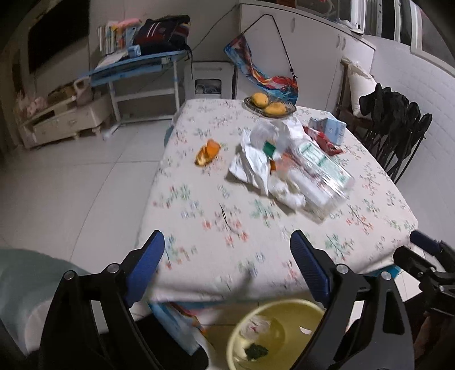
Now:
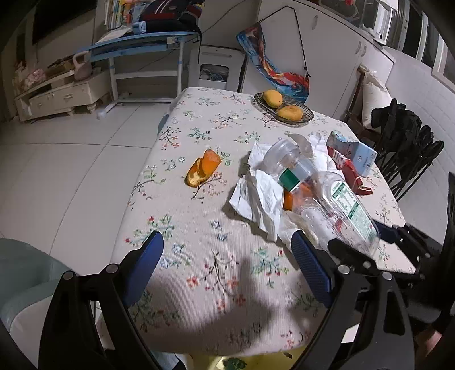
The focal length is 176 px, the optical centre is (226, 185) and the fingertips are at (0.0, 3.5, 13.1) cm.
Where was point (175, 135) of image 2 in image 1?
[183, 135]
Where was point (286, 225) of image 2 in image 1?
[273, 182]
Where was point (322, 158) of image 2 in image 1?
[297, 134]
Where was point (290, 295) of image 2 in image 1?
[285, 232]
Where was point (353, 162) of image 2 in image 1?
[325, 134]
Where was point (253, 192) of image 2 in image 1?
[245, 161]
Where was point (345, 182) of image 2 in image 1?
[313, 144]
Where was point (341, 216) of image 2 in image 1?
[313, 166]
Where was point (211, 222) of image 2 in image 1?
[217, 186]
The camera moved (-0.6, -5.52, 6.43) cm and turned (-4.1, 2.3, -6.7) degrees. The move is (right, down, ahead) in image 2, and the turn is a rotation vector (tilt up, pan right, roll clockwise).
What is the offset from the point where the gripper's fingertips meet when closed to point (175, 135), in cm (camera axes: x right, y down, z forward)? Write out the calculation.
Same point in image 1: (183, 135)
Lens distortion: small
Without the rotation = (183, 135) rotated by (4.1, -2.3, 6.7) degrees = (181, 115)
Shift in y = 115 − 135 = -20 px
Pixels from centre = 115 − 185 = -70 px
Depth = (focal length × move down − pixels from centre × move ahead) / shift = (176 × (-5.52) − (-70) × 6.43) / (-20) = (-971.52 − (-450.1)) / (-20) = -521.42 / (-20) = 26.1 cm
Right of the camera ≈ -8.0 cm
Down from the camera ≈ -7.8 cm
Offset = (right, down, depth) − fingertips = (-8.0, -7.8, 26.1) − (0.0, 3.5, 13.1) = (-8.0, -11.3, 13.0) cm
Is that point where the fingertips would close? no
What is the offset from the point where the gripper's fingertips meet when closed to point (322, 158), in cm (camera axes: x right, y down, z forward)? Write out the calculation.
Same point in image 1: (297, 134)
Lens distortion: significant, but it mostly cancels in the depth
Without the rotation = (297, 134) rotated by (4.1, -2.3, 6.7) degrees = (297, 129)
Shift in y = 129 − 158 = -29 px
Pixels from centre = 129 − 185 = -56 px
Depth = (focal length × move down − pixels from centre × move ahead) / shift = (176 × (-5.52) − (-56) × 6.43) / (-29) = (-971.52 − (-360.08)) / (-29) = -611.44 / (-29) = 21.1 cm
Right of the camera ≈ 12.9 cm
Down from the camera ≈ -3.6 cm
Offset = (right, down, depth) − fingertips = (12.9, -3.6, 21.1) − (0.0, 3.5, 13.1) = (12.9, -7.1, 8.0) cm
Is that point where the fingertips would close? no
